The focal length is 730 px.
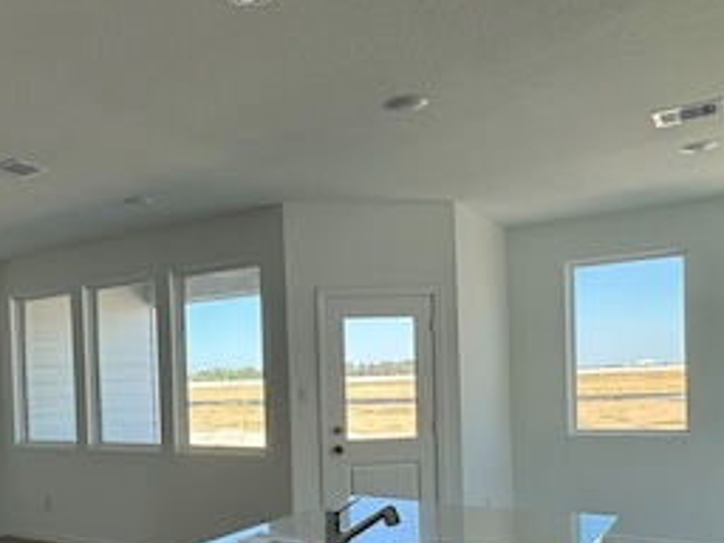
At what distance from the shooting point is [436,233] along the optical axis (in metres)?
5.63

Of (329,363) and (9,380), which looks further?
(9,380)

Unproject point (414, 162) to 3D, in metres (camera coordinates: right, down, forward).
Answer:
(0.24, -0.59, 4.61)

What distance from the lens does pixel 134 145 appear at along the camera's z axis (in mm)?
3776

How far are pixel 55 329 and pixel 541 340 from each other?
4353 mm

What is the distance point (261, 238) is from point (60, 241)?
6.28 ft

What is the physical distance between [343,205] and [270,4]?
299 centimetres

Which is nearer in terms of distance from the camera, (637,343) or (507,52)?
(507,52)

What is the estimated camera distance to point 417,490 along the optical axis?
17.6 feet

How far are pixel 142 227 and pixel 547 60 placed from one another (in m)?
3.50

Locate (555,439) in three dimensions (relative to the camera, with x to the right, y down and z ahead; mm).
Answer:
(1556, 1471, 6594)

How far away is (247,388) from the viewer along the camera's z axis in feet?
18.0

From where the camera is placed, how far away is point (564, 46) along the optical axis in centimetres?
318

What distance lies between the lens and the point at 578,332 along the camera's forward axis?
6.72 metres

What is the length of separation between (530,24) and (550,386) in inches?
169

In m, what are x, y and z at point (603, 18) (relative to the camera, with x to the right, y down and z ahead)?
(0.77, -0.83, 2.97)

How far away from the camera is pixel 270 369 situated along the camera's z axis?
5.32 m

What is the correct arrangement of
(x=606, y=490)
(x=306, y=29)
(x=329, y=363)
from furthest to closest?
1. (x=606, y=490)
2. (x=329, y=363)
3. (x=306, y=29)

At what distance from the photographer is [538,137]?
433 centimetres

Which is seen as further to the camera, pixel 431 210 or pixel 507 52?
pixel 431 210

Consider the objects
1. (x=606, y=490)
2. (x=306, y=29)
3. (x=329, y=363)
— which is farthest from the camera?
(x=606, y=490)

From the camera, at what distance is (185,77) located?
3031mm

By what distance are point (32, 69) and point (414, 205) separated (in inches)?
130
